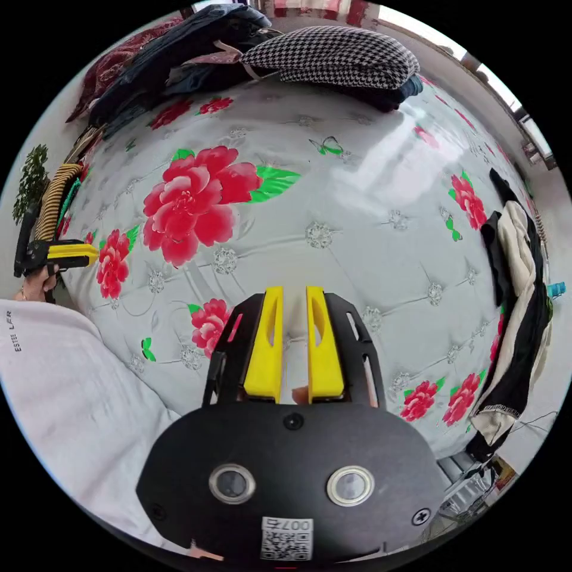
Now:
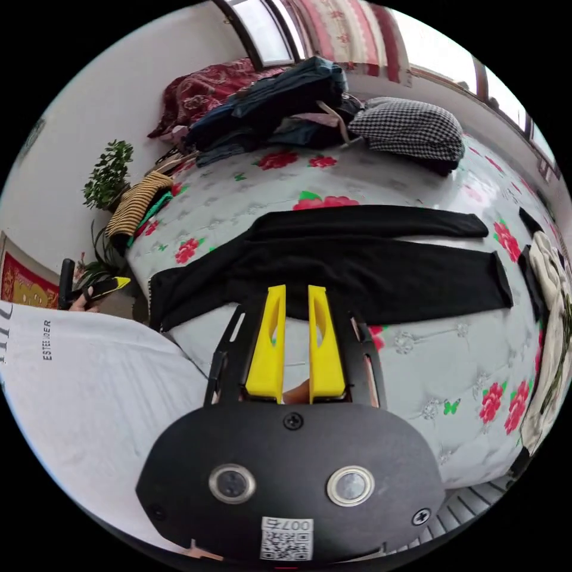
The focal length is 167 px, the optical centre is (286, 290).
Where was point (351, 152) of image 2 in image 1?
[257, 88]
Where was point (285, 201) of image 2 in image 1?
[159, 166]
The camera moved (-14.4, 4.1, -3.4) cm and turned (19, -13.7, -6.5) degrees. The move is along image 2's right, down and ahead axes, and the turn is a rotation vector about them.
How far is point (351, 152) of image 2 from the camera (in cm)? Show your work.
Same point in image 1: (257, 88)
Lens distortion: too large to triangulate
Depth ≈ 37.5 cm
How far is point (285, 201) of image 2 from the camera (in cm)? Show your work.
Same point in image 1: (159, 166)
Lens distortion: too large to triangulate
Depth ≈ 34.4 cm
